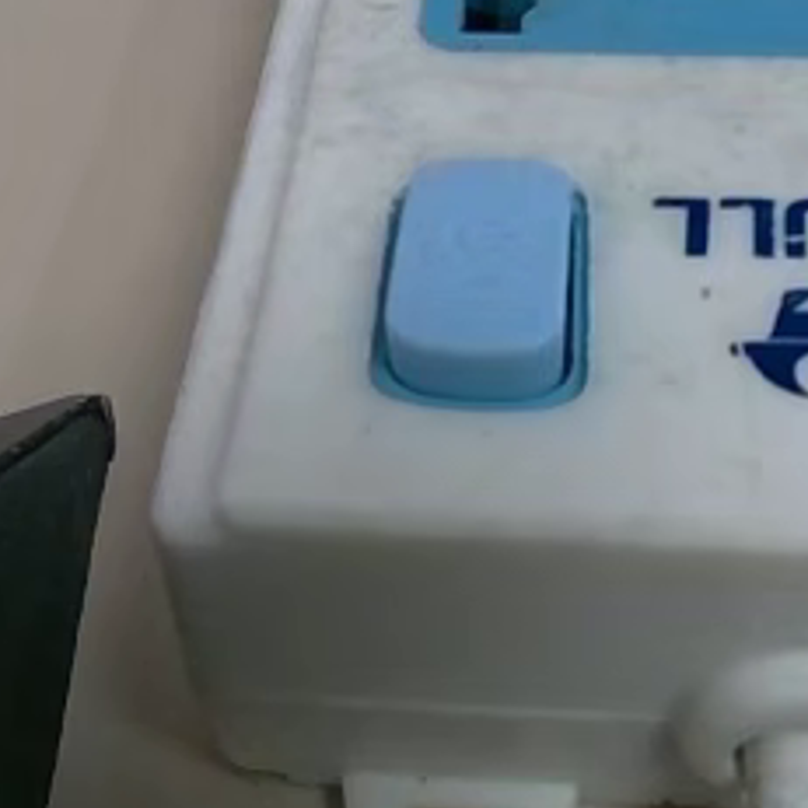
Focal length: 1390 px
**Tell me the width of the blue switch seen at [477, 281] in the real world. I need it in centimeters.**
1.2 cm

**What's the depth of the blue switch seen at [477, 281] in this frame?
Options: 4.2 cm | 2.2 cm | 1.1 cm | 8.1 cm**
8.1 cm

